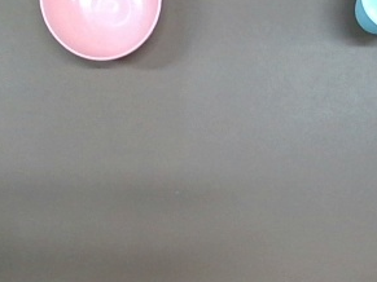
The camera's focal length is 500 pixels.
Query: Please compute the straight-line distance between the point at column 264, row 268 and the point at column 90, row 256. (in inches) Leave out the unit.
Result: 8.7
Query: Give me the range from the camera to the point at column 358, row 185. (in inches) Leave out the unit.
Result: 23.2
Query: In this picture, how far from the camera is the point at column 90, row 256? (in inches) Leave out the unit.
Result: 25.0
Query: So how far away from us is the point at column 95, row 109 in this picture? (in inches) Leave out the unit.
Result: 24.5
